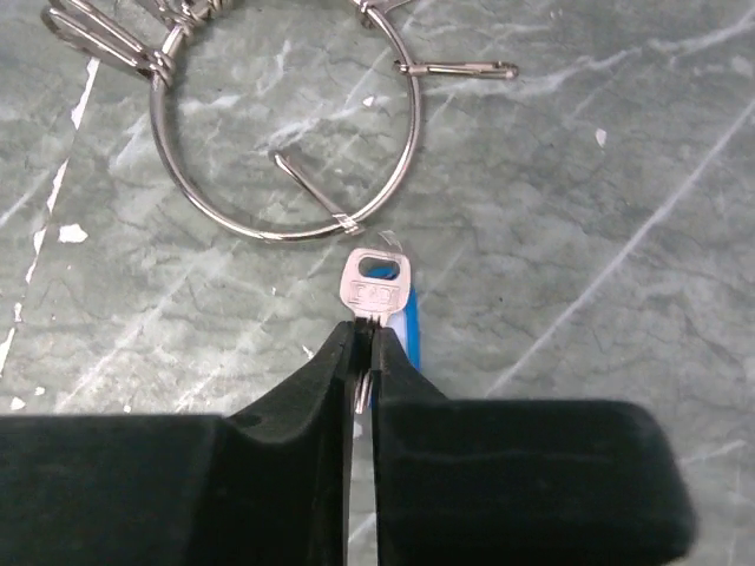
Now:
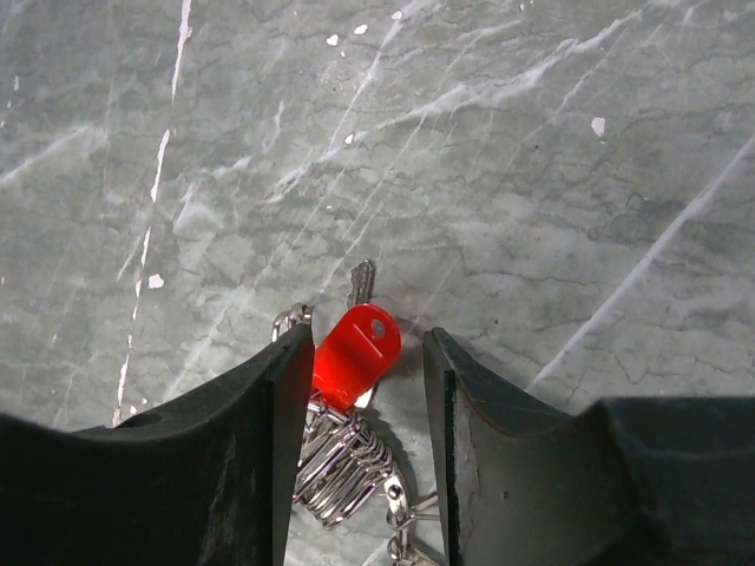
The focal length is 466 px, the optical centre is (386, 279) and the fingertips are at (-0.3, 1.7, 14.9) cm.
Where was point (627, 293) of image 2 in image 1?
[606, 279]
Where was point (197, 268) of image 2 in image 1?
[146, 222]
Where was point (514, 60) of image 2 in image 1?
[540, 62]
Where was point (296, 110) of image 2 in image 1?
[306, 55]
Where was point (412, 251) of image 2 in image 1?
[427, 227]
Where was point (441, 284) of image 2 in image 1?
[453, 262]
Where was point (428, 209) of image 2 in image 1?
[448, 187]
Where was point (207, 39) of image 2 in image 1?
out of view
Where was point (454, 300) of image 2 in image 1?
[464, 277]
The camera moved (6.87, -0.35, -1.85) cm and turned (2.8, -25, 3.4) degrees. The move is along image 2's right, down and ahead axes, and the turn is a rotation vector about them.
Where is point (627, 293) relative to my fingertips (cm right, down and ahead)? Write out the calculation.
Match in image 1: (606, 279)
Lens distortion: small
Corrected for the turn = (606, 279) rotated by (-2.8, 25, -3.4) degrees = (947, 281)
Shift in x = 947 - 627 = 320 px
Pixels from centre = 947 - 386 = 561 px
Depth = (focal length * move right - pixels from centre * move ahead) / shift = (466 * 6.87 - 561 * (-1.85)) / 320 = (3201.42 - (-1037.85)) / 320 = 4239.27 / 320 = 13.2 cm
Right of the camera = (x - centre x) * depth / focal length = (627 - 386) * 13.2 / 466 = 6.8 cm
Down from the camera = (y - centre y) * depth / focal length = (293 - 279) * 13.2 / 466 = 0.4 cm
From the fingertips = (right, down, depth) - fingertips = (6.8, 0.4, 13.2) - (-0.3, 1.7, 14.9) = (7.1, -1.3, -1.7) cm
Between the fingers? no
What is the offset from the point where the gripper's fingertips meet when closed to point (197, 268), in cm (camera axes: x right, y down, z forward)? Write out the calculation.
Match in image 1: (146, 222)
Lens distortion: small
Corrected for the turn = (146, 222) rotated by (-2.8, 25, -3.4) degrees = (366, 257)
Shift in x = 366 - 197 = 169 px
Pixels from centre = 366 - 386 = -20 px
Depth = (focal length * move right - pixels from centre * move ahead) / shift = (466 * 6.87 - (-20) * (-1.85)) / 169 = (3201.42 - 37) / 169 = 3164.42 / 169 = 18.7 cm
Right of the camera = (x - centre x) * depth / focal length = (197 - 386) * 18.7 / 466 = -7.6 cm
Down from the camera = (y - centre y) * depth / focal length = (268 - 279) * 18.7 / 466 = -0.4 cm
From the fingertips = (right, down, depth) - fingertips = (-7.6, -0.4, 18.7) - (-0.3, 1.7, 14.9) = (-7.3, -2.1, 3.8) cm
Between the fingers? no
